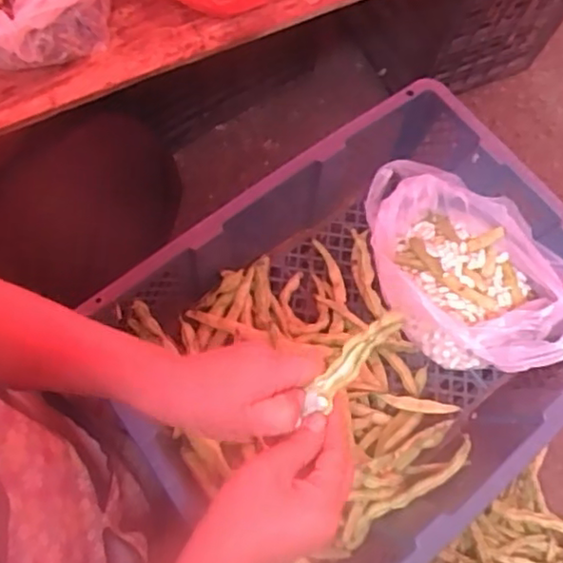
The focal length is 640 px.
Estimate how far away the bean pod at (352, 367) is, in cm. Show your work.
Edge pixels: (394, 312), (303, 417)
Actual size ~ 9.4 cm
Apparent size = sqrt((394 - 303)**2 + (417 - 312)**2) = 139 px
Distance = focal length * actual size / apparent size = 640 * 9.4 / 139 = 43.3 cm
